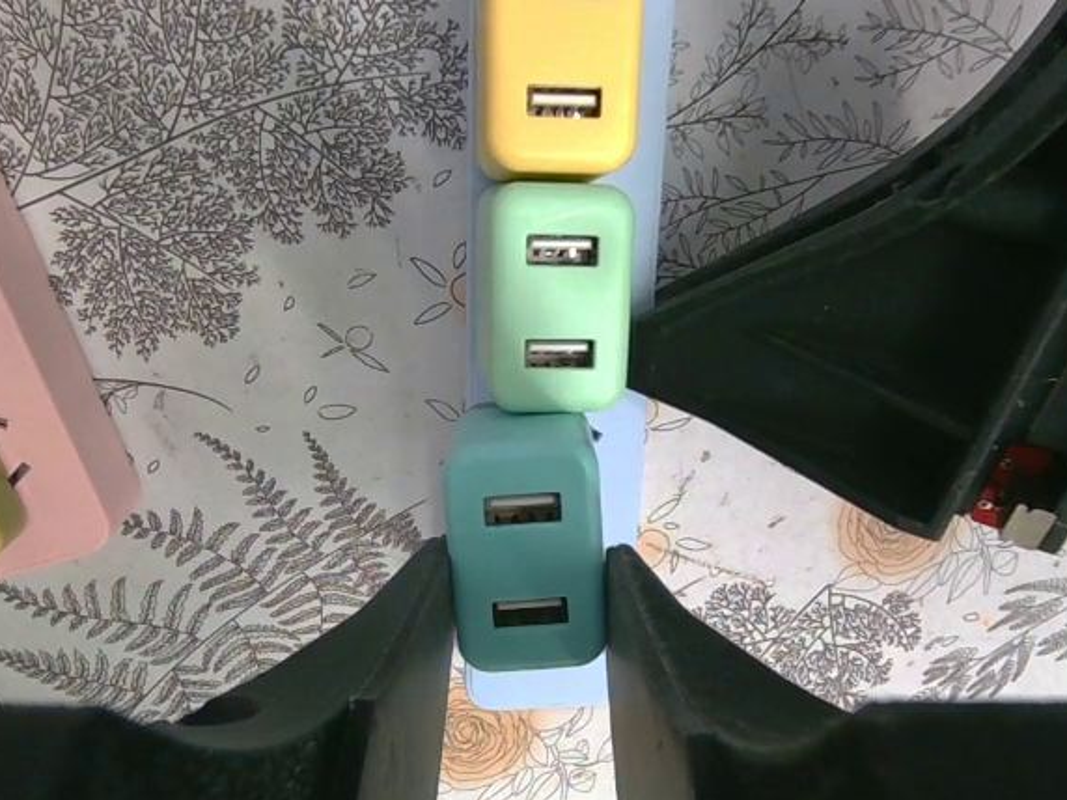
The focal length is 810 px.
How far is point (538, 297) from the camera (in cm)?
14.0
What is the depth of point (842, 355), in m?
0.160
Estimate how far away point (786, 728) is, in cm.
6.8
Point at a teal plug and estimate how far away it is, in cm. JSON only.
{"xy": [528, 562], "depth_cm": 13.0}
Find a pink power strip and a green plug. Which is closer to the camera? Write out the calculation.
Pink power strip: pixel (32, 373), depth ≈ 17.8 cm
Green plug: pixel (553, 297), depth ≈ 14.0 cm
Comparison: 14.0 < 17.8
Answer: green plug
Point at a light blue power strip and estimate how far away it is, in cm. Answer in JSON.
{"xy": [623, 439], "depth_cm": 19.7}
